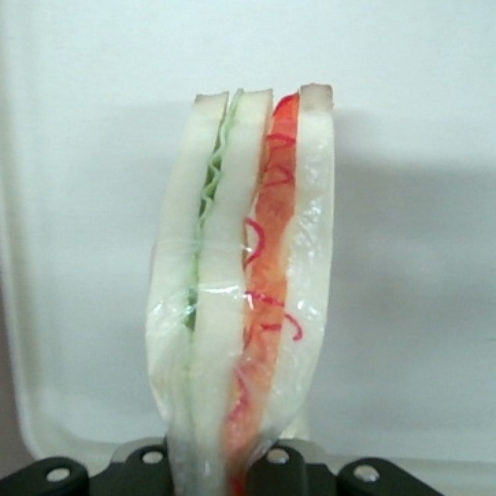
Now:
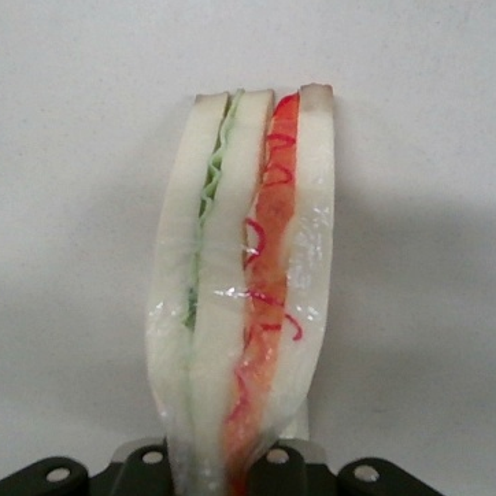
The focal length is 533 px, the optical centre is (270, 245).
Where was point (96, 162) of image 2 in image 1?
hidden
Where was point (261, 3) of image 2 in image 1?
[391, 6]
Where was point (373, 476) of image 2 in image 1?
on the gripper
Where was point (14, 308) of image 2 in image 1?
hidden
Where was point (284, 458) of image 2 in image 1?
on the gripper
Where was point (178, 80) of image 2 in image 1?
[324, 78]
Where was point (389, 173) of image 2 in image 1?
out of view
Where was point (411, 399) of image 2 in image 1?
out of view
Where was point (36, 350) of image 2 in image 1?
hidden
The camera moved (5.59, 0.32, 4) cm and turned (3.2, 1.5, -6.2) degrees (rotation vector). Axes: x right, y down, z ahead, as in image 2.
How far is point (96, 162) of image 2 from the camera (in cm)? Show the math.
Same point in image 1: hidden, so can't triangulate
Depth by eye ≈ 19.6 cm
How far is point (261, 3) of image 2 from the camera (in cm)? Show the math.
Same point in image 1: (391, 6)
Lens distortion: small
Without the rotation = (391, 6) rotated by (-3.2, -1.5, 6.2) degrees = (397, 55)
Shift in x = 397 - 261 = 136 px
Pixels from centre = 397 - 270 = 127 px
Depth = (focal length * move right - pixels from centre * move ahead) / shift = (533 * 5.59 - 127 * 4) / 136 = (2979.47 - 508) / 136 = 2471.47 / 136 = 18.2 cm
